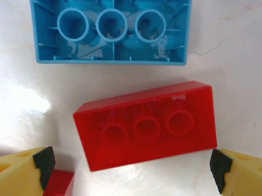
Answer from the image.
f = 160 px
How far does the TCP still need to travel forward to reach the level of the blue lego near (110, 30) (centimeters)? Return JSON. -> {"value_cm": 2.0}
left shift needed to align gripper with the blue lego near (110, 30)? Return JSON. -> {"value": true}
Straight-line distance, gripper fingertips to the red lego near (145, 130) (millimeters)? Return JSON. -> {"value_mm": 25}
